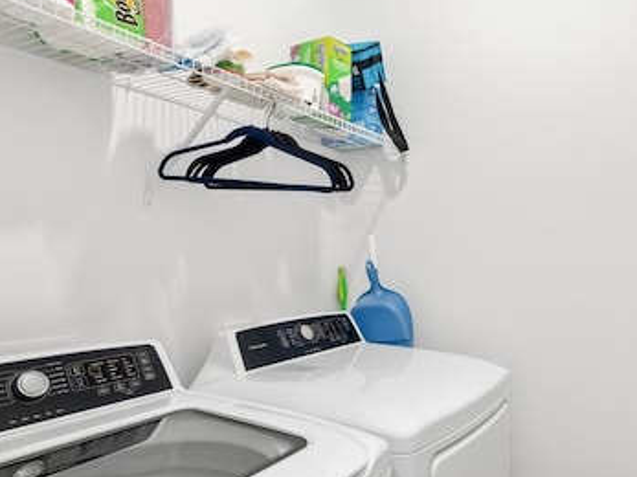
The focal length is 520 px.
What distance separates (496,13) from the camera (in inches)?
75.7

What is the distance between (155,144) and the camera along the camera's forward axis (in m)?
1.61

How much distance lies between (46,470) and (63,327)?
1.59 ft

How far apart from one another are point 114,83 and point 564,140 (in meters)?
1.38

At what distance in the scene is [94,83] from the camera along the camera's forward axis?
149 centimetres

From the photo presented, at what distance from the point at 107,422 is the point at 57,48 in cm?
81

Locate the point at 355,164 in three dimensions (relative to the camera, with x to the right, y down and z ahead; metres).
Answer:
(0.17, -0.31, 2.25)

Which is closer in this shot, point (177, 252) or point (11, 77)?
point (11, 77)

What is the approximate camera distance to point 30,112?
4.49 feet

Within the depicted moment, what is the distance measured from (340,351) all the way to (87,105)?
1.01m

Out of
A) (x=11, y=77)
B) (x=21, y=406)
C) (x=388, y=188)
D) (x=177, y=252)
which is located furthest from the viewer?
(x=388, y=188)

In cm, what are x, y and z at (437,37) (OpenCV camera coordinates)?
(48, -79, 207)

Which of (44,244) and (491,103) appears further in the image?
(491,103)

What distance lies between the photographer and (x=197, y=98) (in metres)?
1.68

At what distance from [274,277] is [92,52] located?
920 millimetres

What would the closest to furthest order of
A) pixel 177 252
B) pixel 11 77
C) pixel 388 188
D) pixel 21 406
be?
pixel 21 406
pixel 11 77
pixel 177 252
pixel 388 188

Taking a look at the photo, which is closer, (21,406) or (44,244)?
(21,406)

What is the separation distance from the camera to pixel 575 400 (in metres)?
1.65

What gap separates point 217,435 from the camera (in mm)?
1111

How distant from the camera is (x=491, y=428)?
134 centimetres

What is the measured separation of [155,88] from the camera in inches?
62.7

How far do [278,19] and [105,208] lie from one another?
98 cm

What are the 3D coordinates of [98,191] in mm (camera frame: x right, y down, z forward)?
(-536, -112, 1482)
